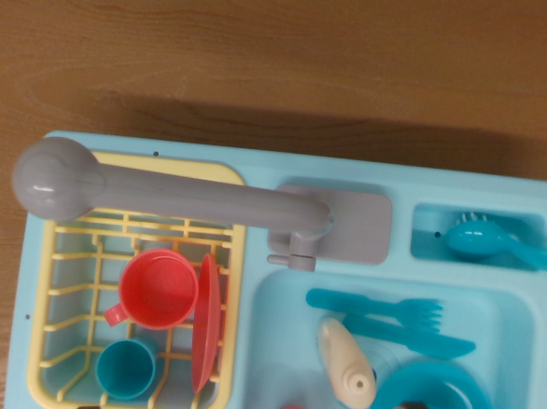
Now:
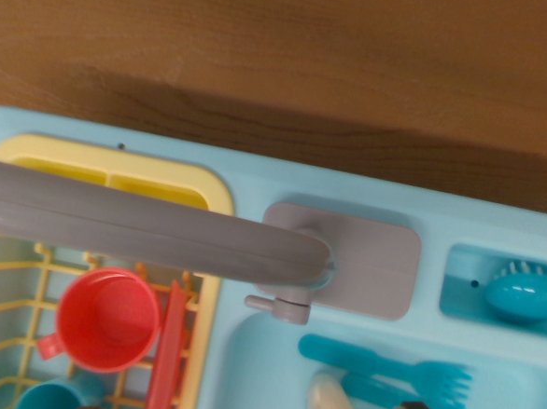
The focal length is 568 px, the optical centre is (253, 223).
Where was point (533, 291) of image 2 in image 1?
[481, 233]
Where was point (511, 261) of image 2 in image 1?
[463, 213]
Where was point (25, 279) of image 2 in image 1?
[85, 267]
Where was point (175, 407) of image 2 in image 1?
[220, 348]
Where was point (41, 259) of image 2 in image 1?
[96, 250]
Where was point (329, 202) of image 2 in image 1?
[321, 181]
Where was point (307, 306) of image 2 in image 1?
[313, 257]
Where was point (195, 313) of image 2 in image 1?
[227, 276]
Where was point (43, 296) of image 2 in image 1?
[99, 280]
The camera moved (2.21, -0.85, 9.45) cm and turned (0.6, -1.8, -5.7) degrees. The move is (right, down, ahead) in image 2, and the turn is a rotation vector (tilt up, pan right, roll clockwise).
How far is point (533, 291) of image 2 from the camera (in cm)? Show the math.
In image 1: (481, 233)
Lens distortion: small
Corrected for the turn = (481, 233) rotated by (-0.6, 1.8, 5.7) degrees = (500, 263)
Disparity in x = 500 - 533 = -33 px
Pixels from centre = 500 - 253 = 247 px
Depth = (focal length * move right - pixels from centre * move ahead) / disparity = (568 * 2.21 - 247 * 9.45) / (-33) = (1255.28 - 2334.15) / (-33) = -1078.87 / (-33) = 32.7 cm
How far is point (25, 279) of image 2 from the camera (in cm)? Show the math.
In image 1: (85, 267)
Lens distortion: small
Corrected for the turn = (85, 267) rotated by (-0.6, 1.8, 5.7) degrees = (100, 257)
Disparity in x = 100 - 25 = 75 px
Pixels from centre = 100 - 253 = -153 px
Depth = (focal length * move right - pixels from centre * move ahead) / disparity = (568 * 2.21 - (-153) * 9.45) / 75 = (1255.28 - (-1445.85)) / 75 = 2701.13 / 75 = 36.0 cm
